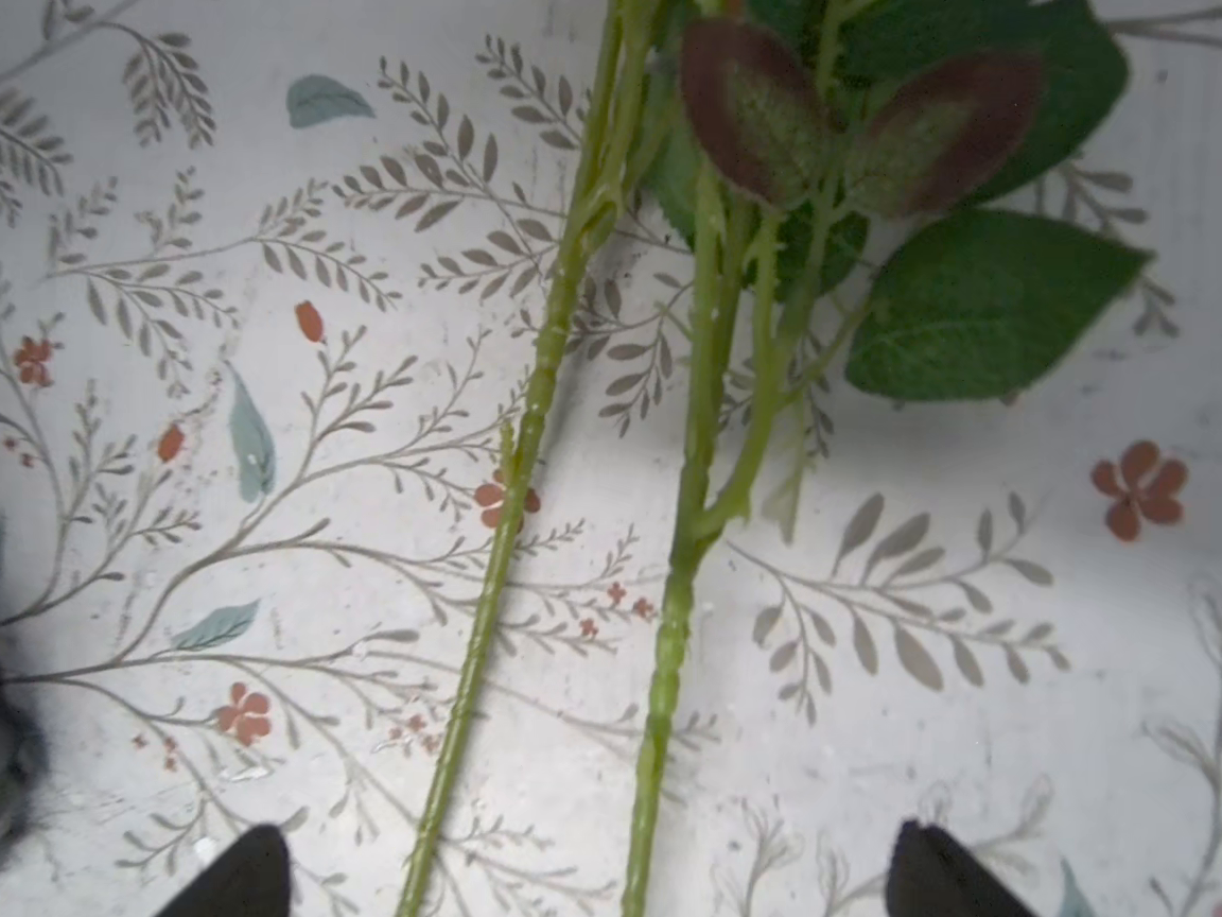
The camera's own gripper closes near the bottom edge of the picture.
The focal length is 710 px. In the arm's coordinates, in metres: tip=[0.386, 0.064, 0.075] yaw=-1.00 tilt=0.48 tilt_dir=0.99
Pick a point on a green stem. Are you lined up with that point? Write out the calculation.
Green stem: at (601, 188)
Spot straight below the gripper: (667, 699)
Error right in the picture ≈ -0.010 m
Error up in the picture ≈ 0.098 m
Picture right, in the arm's axes = (cos(yaw), sin(yaw)) = (cos(-1.00), sin(-1.00)) = (0.540, -0.841)
Picture up, in the arm's axes = (-sin(yaw), cos(yaw)) = (0.841, 0.540)
Move = error right · picture right + error up · picture up = -0.010 · (0.540, -0.841) + 0.098 · (0.841, 0.540) = (0.077, 0.061) m
Goal = tip + move = (0.386, 0.064) + (0.077, 0.061) = (0.463, 0.125) m
Length of the move = √(0.077² + 0.061²) = 0.098 m
Lined up (within 0.02 m)? 0.098 ≥ 0.02, so no
